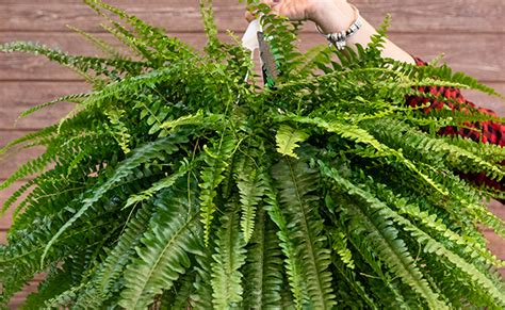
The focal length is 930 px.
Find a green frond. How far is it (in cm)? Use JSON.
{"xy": [119, 177], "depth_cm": 118.5}
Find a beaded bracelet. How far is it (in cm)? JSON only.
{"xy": [343, 34], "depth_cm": 161.8}
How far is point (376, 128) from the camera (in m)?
1.25
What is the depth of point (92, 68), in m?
1.36
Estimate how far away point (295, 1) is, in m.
1.61
